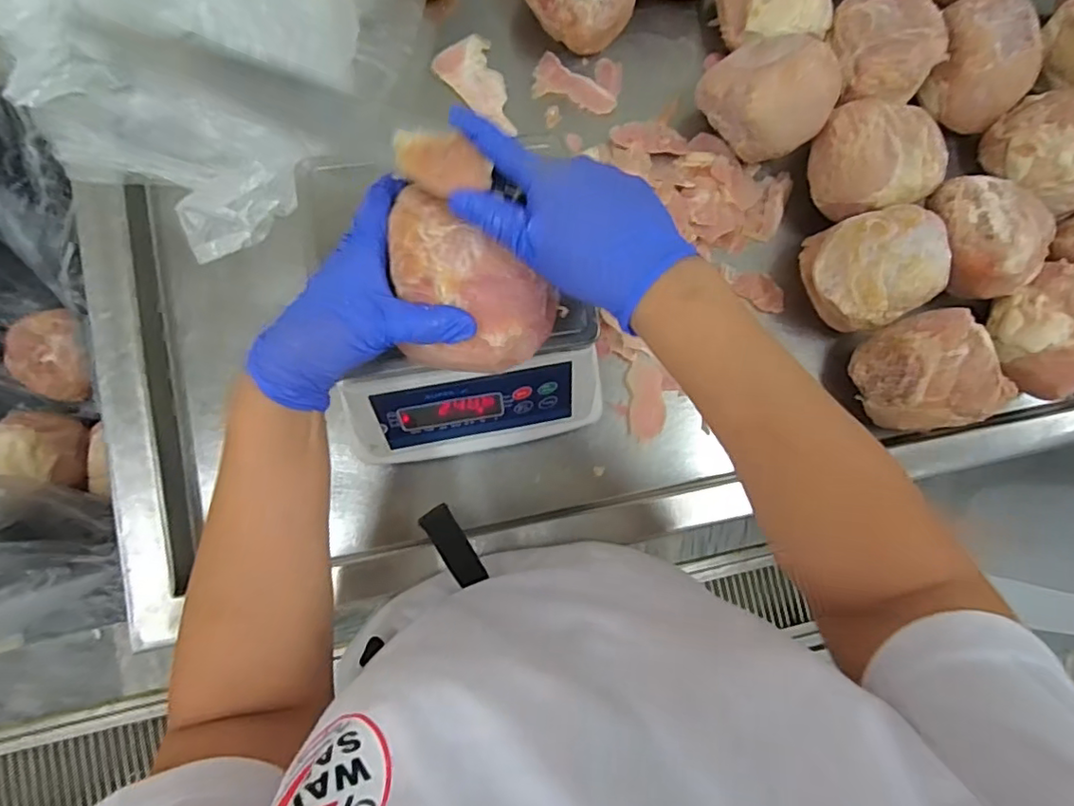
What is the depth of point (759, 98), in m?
0.549
